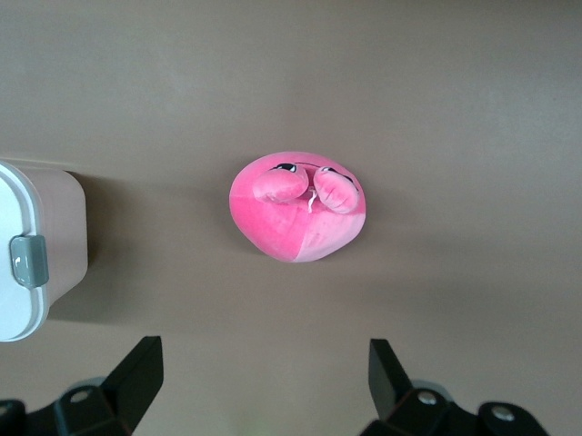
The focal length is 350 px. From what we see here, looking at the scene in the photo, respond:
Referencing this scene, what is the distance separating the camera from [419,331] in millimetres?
589

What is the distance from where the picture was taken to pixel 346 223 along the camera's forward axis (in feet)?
1.400

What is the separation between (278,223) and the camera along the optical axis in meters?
0.417

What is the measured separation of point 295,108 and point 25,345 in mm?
627

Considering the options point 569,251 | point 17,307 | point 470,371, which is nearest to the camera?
point 17,307

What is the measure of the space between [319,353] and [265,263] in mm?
185

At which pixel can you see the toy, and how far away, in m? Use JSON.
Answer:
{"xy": [298, 206], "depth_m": 0.400}

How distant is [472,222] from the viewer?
21.51 inches

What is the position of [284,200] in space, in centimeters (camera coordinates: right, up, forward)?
(-0.9, 2.0, 36.1)

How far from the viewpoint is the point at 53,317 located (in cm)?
60.8

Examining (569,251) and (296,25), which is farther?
(569,251)

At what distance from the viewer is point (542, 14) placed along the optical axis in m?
0.481

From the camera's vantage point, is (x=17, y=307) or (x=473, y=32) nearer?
(x=17, y=307)

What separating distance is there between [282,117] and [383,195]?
194 mm

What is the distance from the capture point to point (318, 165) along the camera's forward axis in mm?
435

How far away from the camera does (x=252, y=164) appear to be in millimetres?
473

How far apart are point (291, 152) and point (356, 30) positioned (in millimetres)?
193

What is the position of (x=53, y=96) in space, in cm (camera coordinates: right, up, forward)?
(-36.4, 18.6, 52.8)
